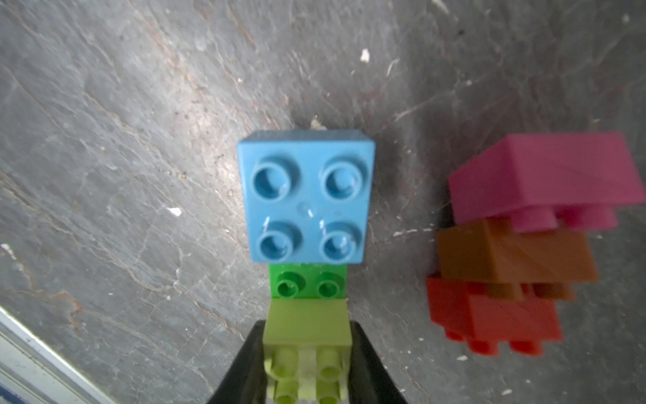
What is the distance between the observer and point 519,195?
61 mm

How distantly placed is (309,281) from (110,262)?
102 mm

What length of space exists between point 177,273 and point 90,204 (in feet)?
0.15

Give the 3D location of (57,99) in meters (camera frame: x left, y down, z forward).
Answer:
(0.095, -0.036, 0.084)

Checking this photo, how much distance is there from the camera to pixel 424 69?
7.9 centimetres

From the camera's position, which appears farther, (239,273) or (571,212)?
(239,273)

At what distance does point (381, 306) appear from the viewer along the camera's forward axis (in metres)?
0.12

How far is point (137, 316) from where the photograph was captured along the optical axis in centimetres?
12.8

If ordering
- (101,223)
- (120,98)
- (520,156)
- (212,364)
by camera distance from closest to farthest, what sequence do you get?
(520,156), (120,98), (101,223), (212,364)

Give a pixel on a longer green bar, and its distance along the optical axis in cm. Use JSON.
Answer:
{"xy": [308, 282], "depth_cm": 9.1}

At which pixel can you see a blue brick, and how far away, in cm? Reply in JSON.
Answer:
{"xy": [306, 195], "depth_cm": 5.6}

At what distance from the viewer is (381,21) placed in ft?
0.24

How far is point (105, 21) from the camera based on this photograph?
0.07 meters

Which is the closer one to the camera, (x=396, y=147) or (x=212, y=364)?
(x=396, y=147)

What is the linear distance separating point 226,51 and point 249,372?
0.10m

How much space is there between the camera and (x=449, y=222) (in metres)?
0.10

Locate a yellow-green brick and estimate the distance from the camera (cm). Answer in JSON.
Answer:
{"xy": [308, 323], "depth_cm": 8.3}

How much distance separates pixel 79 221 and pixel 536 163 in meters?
0.17

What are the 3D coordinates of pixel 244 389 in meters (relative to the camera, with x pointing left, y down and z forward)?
(0.018, 0.047, 0.062)

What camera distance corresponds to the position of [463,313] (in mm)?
86
